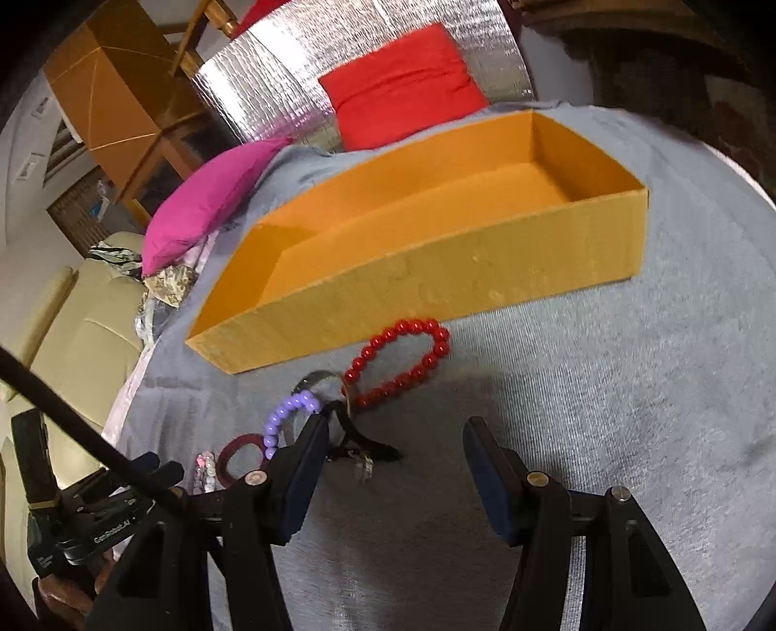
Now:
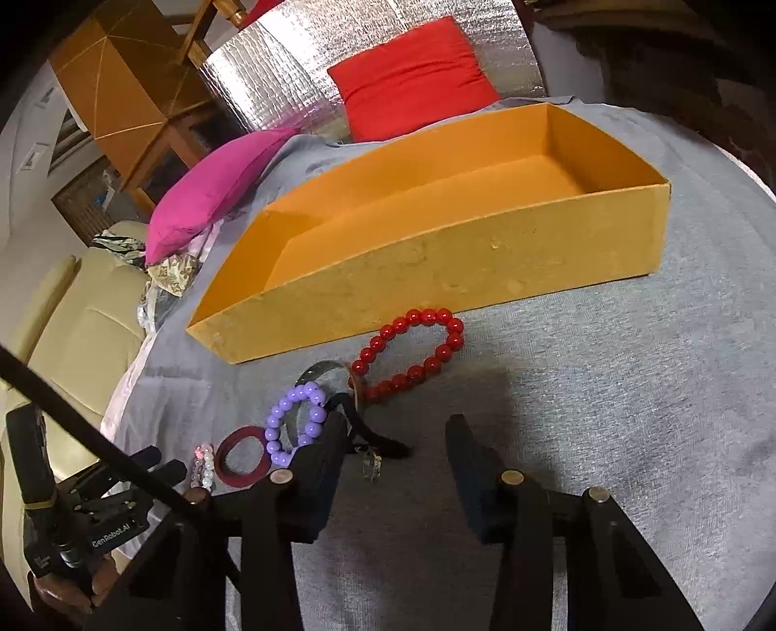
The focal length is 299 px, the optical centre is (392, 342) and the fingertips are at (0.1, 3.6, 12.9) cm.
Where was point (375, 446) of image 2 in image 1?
[367, 450]
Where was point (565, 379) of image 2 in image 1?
[546, 383]
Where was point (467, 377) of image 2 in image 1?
[453, 383]
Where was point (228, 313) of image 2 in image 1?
[225, 326]
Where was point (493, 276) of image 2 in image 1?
[476, 287]
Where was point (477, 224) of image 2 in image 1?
[463, 236]
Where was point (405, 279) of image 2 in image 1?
[393, 291]
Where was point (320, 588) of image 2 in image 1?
[319, 586]
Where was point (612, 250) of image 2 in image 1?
[592, 257]
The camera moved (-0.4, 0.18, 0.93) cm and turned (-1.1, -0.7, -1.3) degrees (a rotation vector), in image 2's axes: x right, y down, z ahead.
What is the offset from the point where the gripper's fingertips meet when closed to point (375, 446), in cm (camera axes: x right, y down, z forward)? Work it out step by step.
Match in image 1: (367, 450)
Lens distortion: small
Corrected for the turn = (367, 450) rotated by (1.1, 0.7, 1.3) degrees = (368, 443)
Shift in x = 368 − 375 = -7 px, too small to triangulate
Depth by eye ≈ 13.3 cm
Right of the camera ≈ -0.8 cm
Down from the camera ≈ 4.8 cm
From the fingertips = (right, down, depth) − fingertips = (-0.8, 4.8, 13.3) − (0.1, 3.6, 12.9) = (-0.9, 1.2, 0.4) cm
Between the fingers? maybe
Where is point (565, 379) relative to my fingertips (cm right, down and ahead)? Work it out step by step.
Match in image 1: (546, 383)
Lens distortion: too large to triangulate
Depth by eye ≈ 12.3 cm
Right of the camera ≈ 8.1 cm
Down from the camera ≈ 1.7 cm
From the fingertips = (right, down, depth) − fingertips = (8.1, 1.7, 12.3) − (0.1, 3.6, 12.9) = (8.0, -1.9, -0.6) cm
Between the fingers? no
